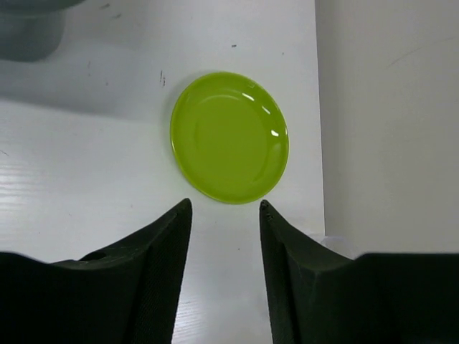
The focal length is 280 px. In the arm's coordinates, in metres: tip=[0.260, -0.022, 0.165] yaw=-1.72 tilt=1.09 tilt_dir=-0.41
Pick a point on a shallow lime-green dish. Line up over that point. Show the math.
Shallow lime-green dish: pixel (230, 137)
Going straight down, the gripper lands at: (161, 210)
Error right in the image ≈ 0.073 m
Error up in the image ≈ 0.084 m
Image right, in the arm's axes = (cos(yaw), sin(yaw)) = (cos(-1.72), sin(-1.72)) = (-0.149, -0.989)
Image up, in the arm's axes = (-sin(yaw), cos(yaw)) = (0.989, -0.149)
Move = error right * image right + error up * image up = 0.073 * (-0.149, -0.989) + 0.084 * (0.989, -0.149) = (0.072, -0.085) m
New position = tip + move = (0.260, -0.022) + (0.072, -0.085) = (0.332, -0.107) m
Distance to move = sqrt(0.072^2 + (-0.085)^2) = 0.111 m
Lined up before moving (within 0.02 m)? 0.111 >= 0.02, so no
